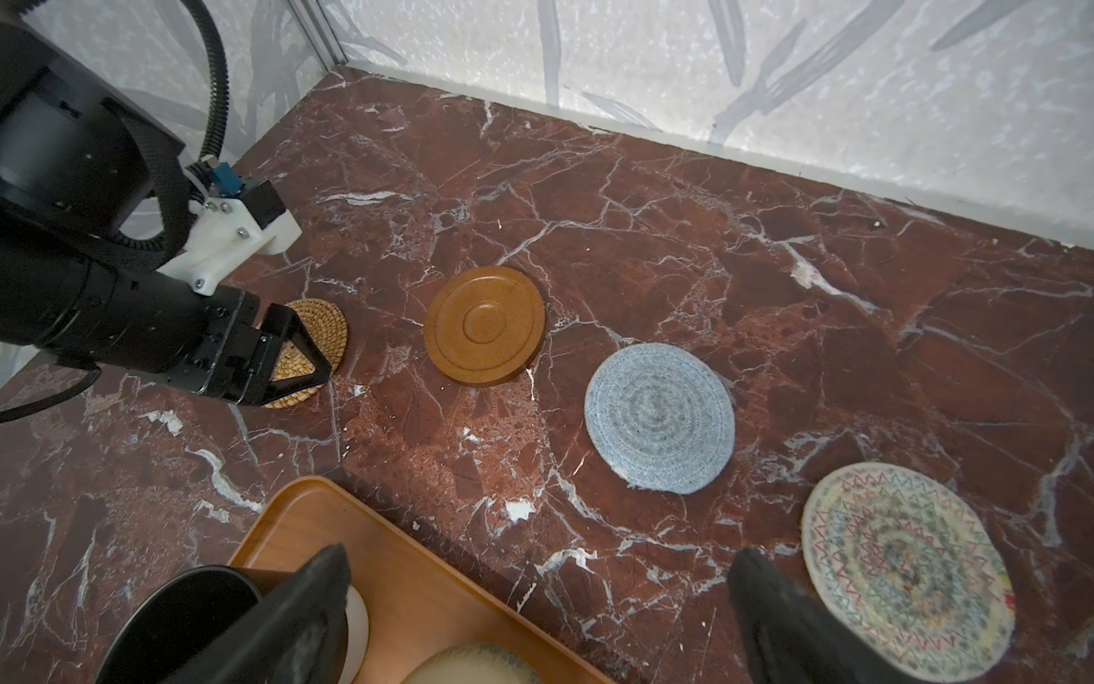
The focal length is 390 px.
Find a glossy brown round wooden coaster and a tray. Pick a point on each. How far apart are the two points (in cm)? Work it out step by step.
Glossy brown round wooden coaster: at (484, 324), depth ≈ 34.0 cm
Tray: at (431, 611), depth ≈ 25.8 cm
Difference in the image plane ≈ 18.6 cm
Depth difference = 34.0 - 25.8 = 8.2 cm
Distance = √(difference in the image plane² + depth difference²) = √(18.6² + 8.2²) = 20.3 cm
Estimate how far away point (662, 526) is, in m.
0.261
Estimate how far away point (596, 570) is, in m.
0.256
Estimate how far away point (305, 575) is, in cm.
8.1
